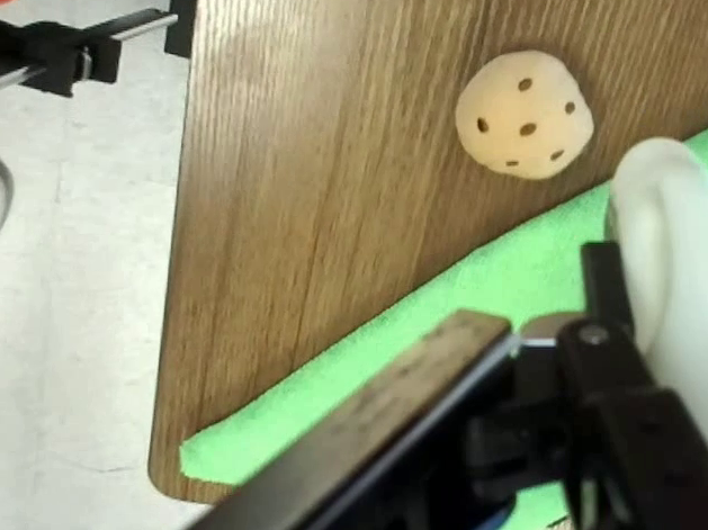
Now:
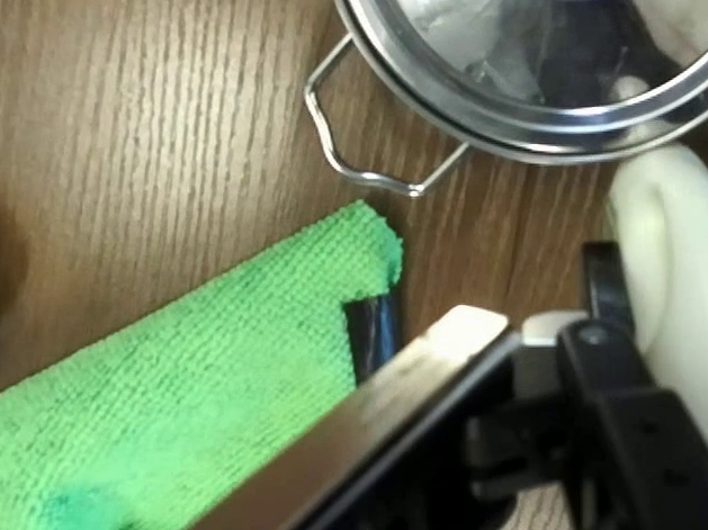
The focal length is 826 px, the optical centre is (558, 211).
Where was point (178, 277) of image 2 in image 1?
[700, 115]
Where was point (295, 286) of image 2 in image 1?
out of view
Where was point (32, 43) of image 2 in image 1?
out of view
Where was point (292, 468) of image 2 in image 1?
on the gripper
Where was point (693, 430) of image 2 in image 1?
on the gripper
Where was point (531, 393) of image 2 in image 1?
on the gripper
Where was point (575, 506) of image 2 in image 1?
on the gripper
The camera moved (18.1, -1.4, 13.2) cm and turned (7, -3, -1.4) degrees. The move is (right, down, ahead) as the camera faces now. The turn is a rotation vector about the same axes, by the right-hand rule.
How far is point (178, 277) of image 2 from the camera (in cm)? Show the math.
In image 1: (700, 115)
Lens distortion: small
Without the rotation = (700, 115) rotated by (-7, 3, 1.4) degrees = (745, 220)
Disparity in x = 745 - 178 = 567 px
Pixels from centre = 745 - 558 = 187 px
Depth = (focal length * move right - pixels from centre * move ahead) / disparity = (826 * 18.1 - 187 * 13.2) / 567 = (14950.6 - 2468.4) / 567 = 12482.2 / 567 = 22.0 cm
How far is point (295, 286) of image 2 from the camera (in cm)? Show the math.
In image 1: out of view, so can't triangulate
Depth by eye: about 20.6 cm
